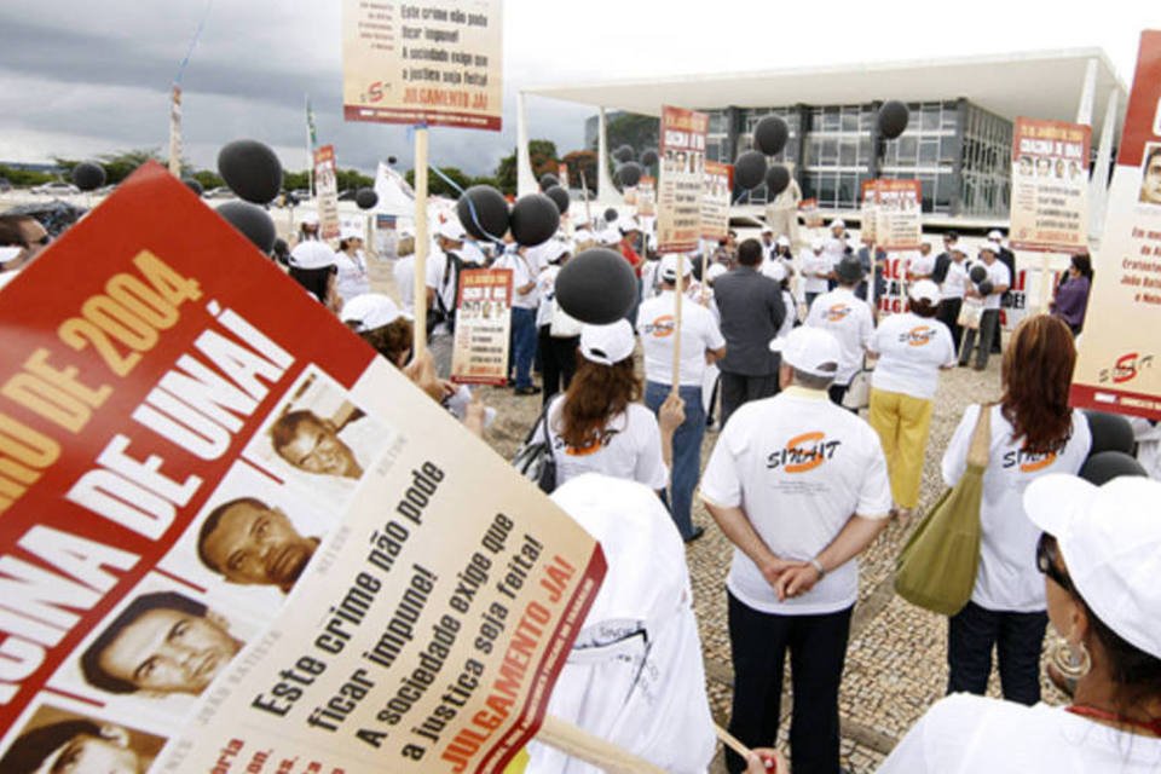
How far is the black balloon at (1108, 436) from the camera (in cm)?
316.2
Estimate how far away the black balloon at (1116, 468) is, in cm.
289.8
